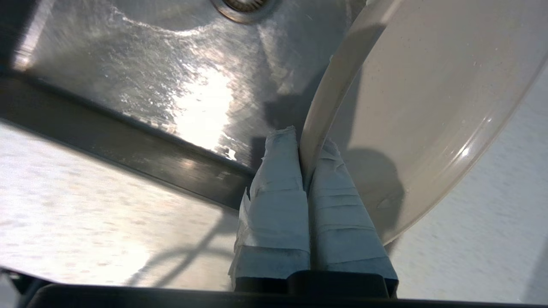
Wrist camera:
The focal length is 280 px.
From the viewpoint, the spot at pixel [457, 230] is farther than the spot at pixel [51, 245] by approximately 2 inches.
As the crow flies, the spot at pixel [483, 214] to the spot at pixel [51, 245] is 16 inches.
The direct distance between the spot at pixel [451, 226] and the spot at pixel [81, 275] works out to 13 inches.
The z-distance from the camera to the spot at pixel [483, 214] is 11 inches.
